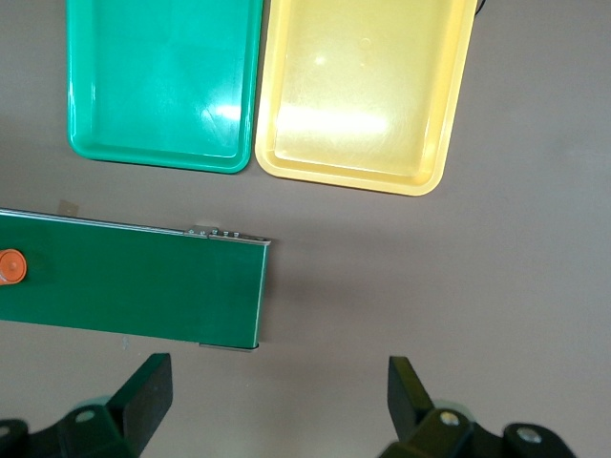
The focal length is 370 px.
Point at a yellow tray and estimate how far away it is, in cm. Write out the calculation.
Location: (364, 73)
Edge pixels: (262, 76), (456, 99)
Apparent span = √((456 - 262)² + (99 - 76)²) = 195 px
Physical span ≈ 26.5 cm
Depth = focal length · physical span / apparent span = 370 · 26.5 / 195 = 50.3 cm
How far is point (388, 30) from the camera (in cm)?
50.7
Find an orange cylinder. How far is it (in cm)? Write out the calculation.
Location: (13, 266)
Edge pixels: (13, 249), (13, 283)
Apparent span = 283 - 249 = 34 px
Physical span ≈ 4.5 cm
Depth = focal length · physical span / apparent span = 370 · 4.5 / 34 = 49.0 cm
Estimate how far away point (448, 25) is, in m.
0.505
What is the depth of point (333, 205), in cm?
55.1
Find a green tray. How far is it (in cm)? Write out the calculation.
Location: (162, 71)
Edge pixels: (68, 86), (255, 86)
Apparent span = 255 - 68 = 187 px
Physical span ≈ 25.4 cm
Depth = focal length · physical span / apparent span = 370 · 25.4 / 187 = 50.3 cm
